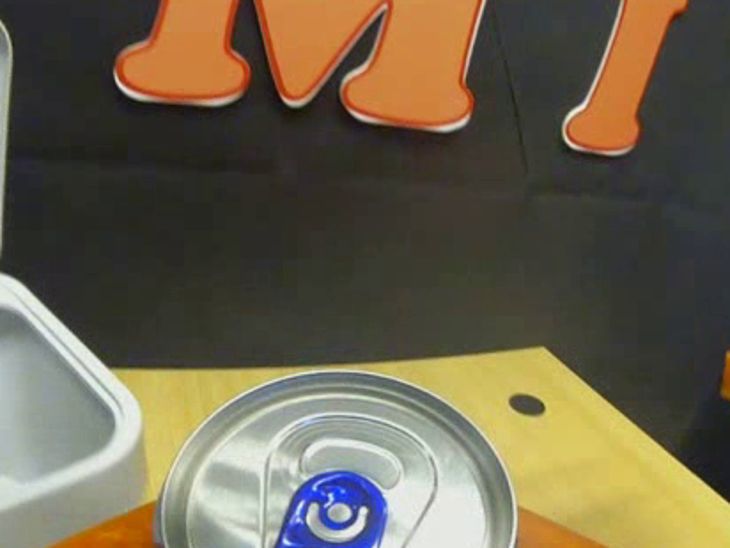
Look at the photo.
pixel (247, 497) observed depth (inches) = 4
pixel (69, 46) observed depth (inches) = 16
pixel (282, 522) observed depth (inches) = 4
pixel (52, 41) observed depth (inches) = 16
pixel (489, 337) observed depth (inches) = 31
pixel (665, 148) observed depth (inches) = 29
